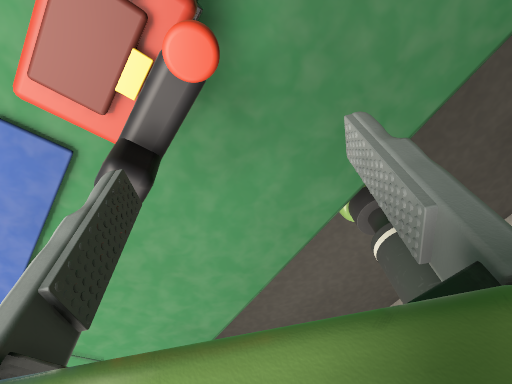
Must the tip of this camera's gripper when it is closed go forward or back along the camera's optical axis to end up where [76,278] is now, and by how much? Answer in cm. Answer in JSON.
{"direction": "back", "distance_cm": 4.8}

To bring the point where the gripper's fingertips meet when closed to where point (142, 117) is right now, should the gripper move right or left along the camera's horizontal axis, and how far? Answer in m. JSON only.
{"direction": "left", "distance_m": 0.059}

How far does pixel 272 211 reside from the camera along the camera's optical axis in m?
0.566

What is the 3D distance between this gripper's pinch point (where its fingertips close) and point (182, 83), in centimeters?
6.6

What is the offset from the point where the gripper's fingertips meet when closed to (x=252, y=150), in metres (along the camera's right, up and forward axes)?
(0.004, 0.053, 0.345)

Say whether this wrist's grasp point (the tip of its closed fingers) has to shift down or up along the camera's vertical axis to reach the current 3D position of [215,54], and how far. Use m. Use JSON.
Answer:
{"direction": "up", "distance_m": 0.058}

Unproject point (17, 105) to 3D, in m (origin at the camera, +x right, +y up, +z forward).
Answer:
(-0.326, 0.118, 0.413)

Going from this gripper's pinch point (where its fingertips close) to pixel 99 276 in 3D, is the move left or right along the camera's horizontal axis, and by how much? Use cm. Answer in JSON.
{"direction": "left", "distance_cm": 4.7}

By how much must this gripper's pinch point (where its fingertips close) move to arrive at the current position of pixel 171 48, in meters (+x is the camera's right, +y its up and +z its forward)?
(-0.034, 0.060, 0.010)

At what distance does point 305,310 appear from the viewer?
77.88 inches

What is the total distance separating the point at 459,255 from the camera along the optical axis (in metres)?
0.072

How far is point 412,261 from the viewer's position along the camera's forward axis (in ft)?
1.710

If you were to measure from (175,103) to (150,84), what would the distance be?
1.7 cm

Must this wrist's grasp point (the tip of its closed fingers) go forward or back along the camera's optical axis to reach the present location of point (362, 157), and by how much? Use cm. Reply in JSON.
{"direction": "back", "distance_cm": 2.4}

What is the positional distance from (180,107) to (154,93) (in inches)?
0.64

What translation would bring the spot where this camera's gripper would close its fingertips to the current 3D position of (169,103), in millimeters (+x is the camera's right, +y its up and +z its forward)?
(-42, 39, 35)

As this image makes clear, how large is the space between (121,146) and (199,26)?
0.082m

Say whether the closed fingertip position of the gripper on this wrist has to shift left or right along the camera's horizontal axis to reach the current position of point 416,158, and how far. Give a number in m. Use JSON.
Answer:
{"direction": "right", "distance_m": 0.060}

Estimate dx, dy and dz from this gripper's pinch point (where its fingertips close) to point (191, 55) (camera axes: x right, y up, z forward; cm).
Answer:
(-2.4, 5.7, 1.2)

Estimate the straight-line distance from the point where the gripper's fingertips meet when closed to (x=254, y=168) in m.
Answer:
0.365
